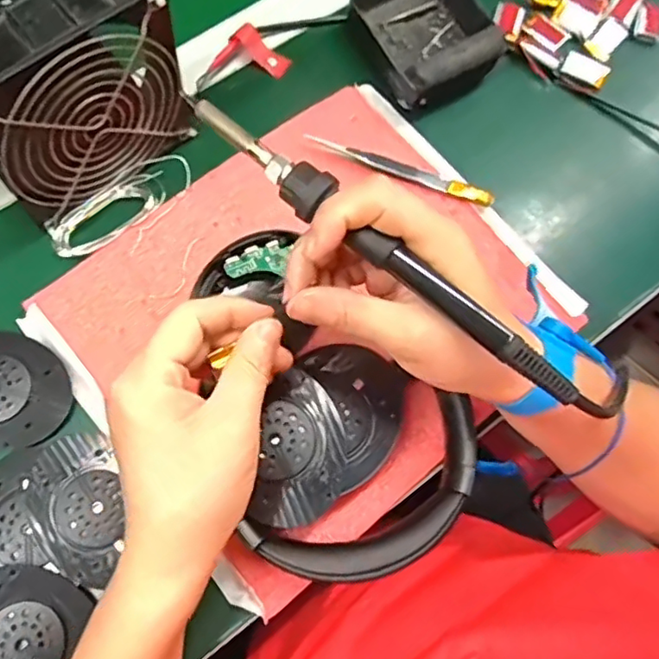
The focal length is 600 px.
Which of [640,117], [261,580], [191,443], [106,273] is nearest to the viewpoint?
[191,443]

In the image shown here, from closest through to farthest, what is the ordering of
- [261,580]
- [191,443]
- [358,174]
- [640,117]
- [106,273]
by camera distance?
[191,443] → [261,580] → [106,273] → [358,174] → [640,117]

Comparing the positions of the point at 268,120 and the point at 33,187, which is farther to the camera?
the point at 268,120

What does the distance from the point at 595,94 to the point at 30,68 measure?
1.249ft

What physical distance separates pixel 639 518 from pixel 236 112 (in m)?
0.366

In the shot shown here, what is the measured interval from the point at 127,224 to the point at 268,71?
15.6 cm

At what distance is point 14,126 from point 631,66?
0.431m

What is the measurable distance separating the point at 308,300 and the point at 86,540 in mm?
182

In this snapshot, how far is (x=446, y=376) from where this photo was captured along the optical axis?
0.901 feet

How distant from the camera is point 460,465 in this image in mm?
333

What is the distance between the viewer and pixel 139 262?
0.368 m

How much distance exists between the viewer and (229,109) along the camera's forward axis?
42.9cm

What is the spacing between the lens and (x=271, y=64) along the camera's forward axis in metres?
0.436

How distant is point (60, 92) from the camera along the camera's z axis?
0.304 metres

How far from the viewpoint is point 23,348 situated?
347 millimetres

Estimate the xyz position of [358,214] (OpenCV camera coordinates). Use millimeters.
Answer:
(10, -46, 246)

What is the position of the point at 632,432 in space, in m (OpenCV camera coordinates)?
(0.165, 0.057, 0.348)

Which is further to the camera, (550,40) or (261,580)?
(550,40)

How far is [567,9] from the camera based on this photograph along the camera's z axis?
478mm

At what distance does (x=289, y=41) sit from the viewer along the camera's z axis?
448 mm

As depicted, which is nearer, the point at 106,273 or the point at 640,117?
the point at 106,273

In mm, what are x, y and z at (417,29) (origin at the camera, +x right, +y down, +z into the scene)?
(62, -219, 458)

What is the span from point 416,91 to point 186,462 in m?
0.301
